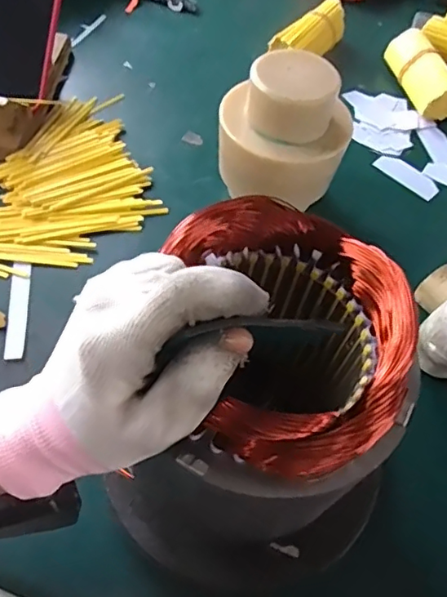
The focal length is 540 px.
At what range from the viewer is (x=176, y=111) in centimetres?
60.1

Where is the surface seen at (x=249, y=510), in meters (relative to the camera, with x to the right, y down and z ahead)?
(0.017, 0.138, 0.345)

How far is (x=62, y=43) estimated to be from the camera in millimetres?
618

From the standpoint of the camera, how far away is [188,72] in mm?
637

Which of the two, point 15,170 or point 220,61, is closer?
point 15,170

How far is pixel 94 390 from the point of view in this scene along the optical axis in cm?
19.9

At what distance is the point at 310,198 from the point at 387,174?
0.137 metres

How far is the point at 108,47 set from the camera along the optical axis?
2.170 feet

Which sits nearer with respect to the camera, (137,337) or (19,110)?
(137,337)

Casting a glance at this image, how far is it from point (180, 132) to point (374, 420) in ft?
1.396

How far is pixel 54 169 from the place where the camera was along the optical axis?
511mm

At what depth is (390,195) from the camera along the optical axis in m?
0.564

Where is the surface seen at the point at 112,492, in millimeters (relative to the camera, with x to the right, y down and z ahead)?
(-73, 128, 346)

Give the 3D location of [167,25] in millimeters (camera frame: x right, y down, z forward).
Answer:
(-71, -339, 695)

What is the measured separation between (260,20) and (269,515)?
0.619 metres

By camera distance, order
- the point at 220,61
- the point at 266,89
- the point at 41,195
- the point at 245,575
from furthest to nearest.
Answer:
1. the point at 220,61
2. the point at 41,195
3. the point at 266,89
4. the point at 245,575

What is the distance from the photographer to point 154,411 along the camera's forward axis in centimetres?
20.3

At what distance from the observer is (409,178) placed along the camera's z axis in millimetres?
571

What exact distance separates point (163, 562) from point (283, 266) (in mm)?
204

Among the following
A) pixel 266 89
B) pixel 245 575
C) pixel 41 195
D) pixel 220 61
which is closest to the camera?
pixel 245 575

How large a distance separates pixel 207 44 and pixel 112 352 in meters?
0.577

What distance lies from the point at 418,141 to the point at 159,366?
0.502 m

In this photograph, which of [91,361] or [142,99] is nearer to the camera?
[91,361]
